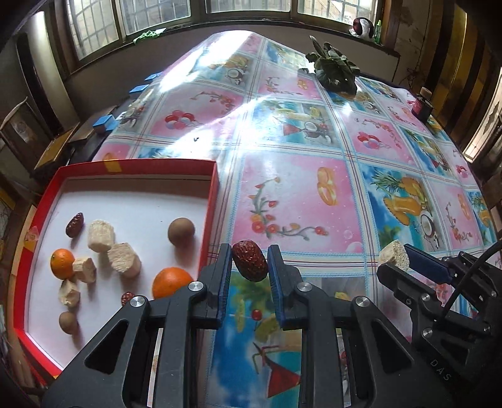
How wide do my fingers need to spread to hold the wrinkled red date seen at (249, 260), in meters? 0.018
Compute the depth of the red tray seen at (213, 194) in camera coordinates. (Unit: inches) 6.9
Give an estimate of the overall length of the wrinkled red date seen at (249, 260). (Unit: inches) 1.1
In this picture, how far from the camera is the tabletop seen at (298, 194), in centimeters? 19.8
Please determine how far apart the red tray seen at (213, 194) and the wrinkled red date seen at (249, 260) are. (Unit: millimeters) 82
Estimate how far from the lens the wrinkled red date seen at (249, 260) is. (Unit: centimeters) 11.2
